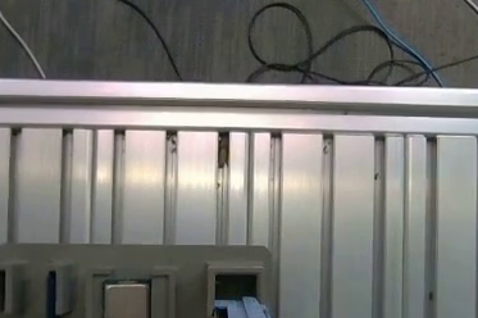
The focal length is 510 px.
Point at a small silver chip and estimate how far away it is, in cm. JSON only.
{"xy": [126, 299], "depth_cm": 36.7}
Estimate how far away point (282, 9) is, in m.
1.240
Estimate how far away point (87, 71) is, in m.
1.239
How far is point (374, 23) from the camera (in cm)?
124.0
